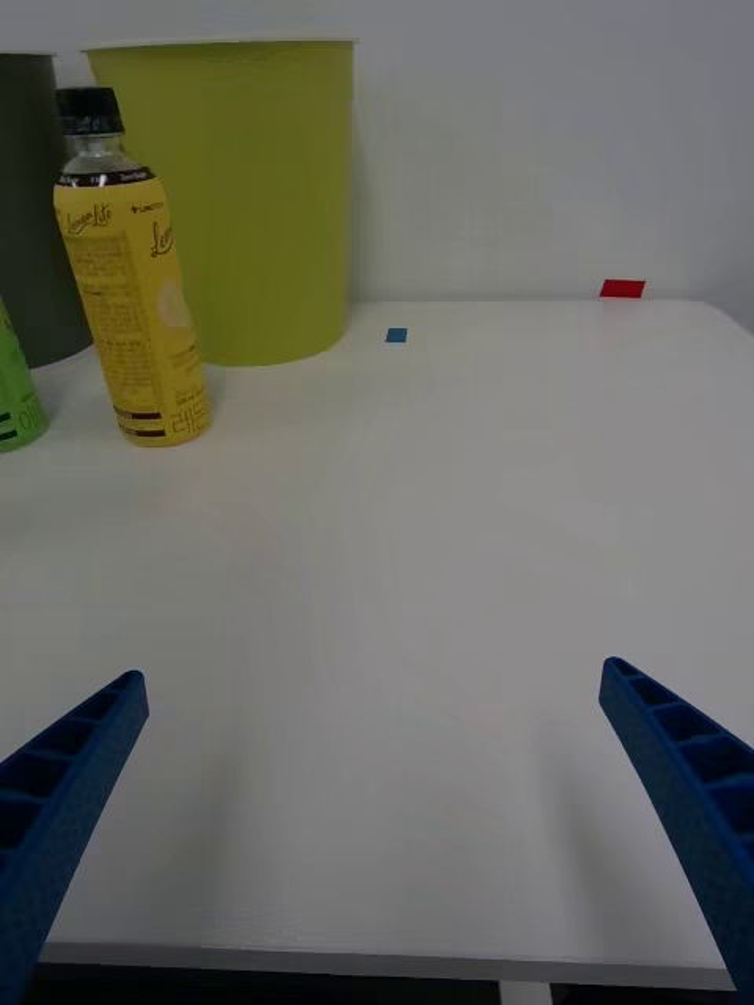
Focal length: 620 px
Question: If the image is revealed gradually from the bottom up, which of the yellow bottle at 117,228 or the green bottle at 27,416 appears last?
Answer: The yellow bottle

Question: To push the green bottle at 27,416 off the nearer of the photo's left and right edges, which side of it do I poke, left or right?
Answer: Right

